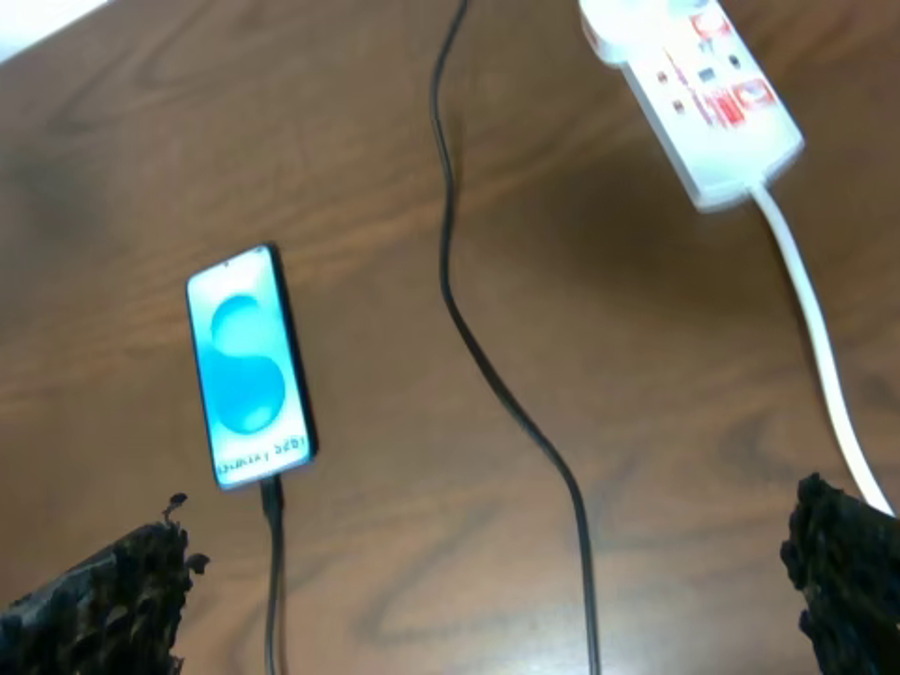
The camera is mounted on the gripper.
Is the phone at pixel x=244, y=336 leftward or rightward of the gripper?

Left.

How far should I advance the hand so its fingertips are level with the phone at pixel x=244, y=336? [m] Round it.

0.30 m.

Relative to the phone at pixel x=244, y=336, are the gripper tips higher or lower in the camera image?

Lower.

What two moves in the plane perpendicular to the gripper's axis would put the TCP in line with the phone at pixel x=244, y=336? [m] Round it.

0.15 m to the left, 0.10 m down.

